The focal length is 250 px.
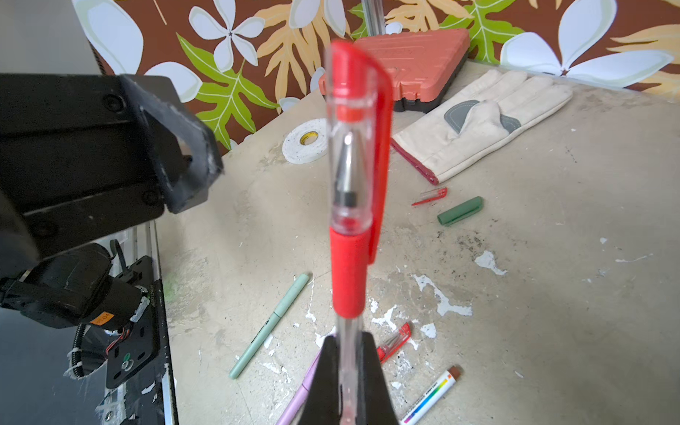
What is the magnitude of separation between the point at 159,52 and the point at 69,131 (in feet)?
1.68

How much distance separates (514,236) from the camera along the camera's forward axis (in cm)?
28.2

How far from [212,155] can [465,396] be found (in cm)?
26.7

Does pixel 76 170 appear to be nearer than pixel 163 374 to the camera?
Yes

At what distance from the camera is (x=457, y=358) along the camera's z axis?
0.24 meters

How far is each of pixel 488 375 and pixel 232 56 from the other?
0.68 metres

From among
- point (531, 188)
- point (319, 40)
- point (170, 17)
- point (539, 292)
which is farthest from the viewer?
point (319, 40)

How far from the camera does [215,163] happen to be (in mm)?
89

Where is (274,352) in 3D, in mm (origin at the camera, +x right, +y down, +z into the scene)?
(-78, 155, 296)

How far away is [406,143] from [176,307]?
17.20 inches

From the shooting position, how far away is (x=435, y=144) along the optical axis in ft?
1.27

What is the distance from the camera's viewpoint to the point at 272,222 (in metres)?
0.42

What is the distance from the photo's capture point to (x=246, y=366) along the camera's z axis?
29.7 cm

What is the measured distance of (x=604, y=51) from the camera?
0.37 meters

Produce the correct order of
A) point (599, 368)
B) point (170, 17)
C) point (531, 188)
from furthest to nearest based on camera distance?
point (170, 17)
point (531, 188)
point (599, 368)

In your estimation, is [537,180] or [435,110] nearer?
[537,180]

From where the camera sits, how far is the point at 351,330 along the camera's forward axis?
3.22 inches

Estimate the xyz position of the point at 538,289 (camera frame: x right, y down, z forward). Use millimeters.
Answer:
(199, 72, 246)

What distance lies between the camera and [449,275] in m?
0.28

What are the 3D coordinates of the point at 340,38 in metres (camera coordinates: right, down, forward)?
(0.000, -0.443, 0.672)

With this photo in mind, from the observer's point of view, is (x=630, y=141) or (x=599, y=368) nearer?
(x=599, y=368)

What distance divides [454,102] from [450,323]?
34.1 centimetres

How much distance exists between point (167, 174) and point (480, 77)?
1.612ft
